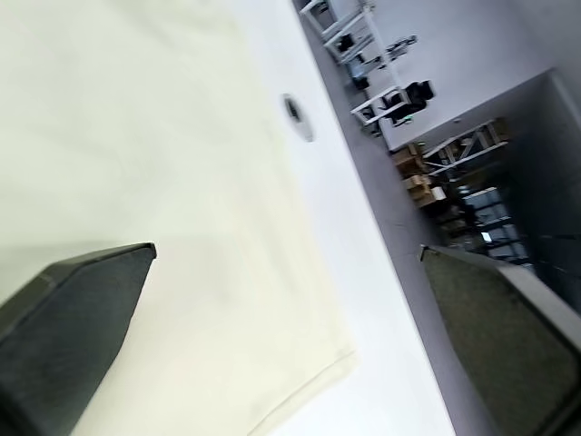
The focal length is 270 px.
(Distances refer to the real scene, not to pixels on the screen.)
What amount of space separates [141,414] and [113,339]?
4.4 cm

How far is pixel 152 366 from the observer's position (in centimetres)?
10.8

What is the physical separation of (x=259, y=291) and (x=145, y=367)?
0.257 feet

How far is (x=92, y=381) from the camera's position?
0.067 m

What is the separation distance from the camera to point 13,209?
0.092 meters

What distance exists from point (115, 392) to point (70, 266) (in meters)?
0.061

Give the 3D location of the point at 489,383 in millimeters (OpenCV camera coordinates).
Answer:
(47, 35, 64)

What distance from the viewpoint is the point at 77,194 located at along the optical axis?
109mm

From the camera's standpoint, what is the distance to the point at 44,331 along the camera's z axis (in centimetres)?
5.1

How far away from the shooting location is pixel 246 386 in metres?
0.140

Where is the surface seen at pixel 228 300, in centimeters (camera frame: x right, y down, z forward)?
(-3.3, 3.6, 15.0)

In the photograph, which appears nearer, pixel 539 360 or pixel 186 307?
pixel 539 360

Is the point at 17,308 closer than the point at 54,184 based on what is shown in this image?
Yes

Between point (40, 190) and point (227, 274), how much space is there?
0.088 meters

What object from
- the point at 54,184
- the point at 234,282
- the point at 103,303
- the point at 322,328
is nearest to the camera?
the point at 103,303

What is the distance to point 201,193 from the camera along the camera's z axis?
0.536 feet

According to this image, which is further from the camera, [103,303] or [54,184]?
[54,184]

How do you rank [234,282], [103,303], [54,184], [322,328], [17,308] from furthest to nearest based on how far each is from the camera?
[322,328] > [234,282] > [54,184] > [103,303] > [17,308]

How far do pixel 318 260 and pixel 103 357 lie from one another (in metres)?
0.195

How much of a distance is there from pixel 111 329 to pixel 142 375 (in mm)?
42

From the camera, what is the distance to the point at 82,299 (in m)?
0.061

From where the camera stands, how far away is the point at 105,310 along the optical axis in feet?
0.233

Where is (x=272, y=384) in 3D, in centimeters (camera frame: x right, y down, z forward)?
(-0.9, 8.5, 15.5)
